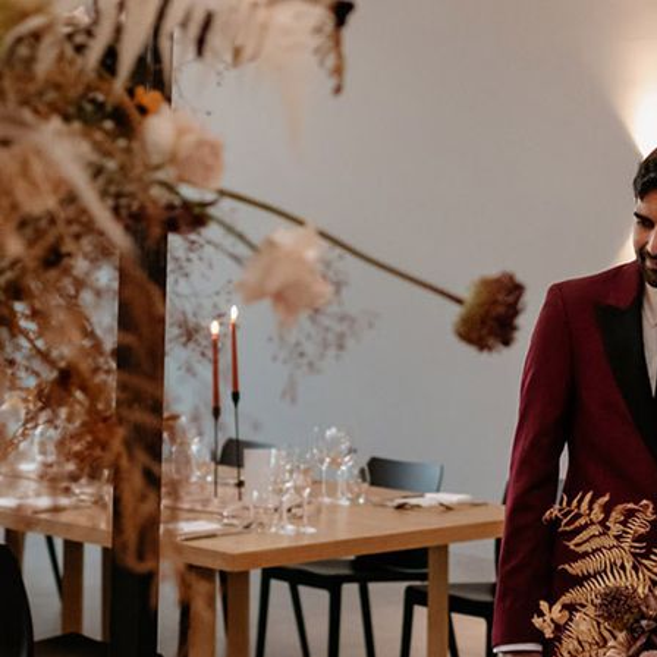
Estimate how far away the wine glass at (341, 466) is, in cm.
716.0
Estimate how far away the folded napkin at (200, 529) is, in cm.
632.0
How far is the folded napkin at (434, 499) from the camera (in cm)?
706.6
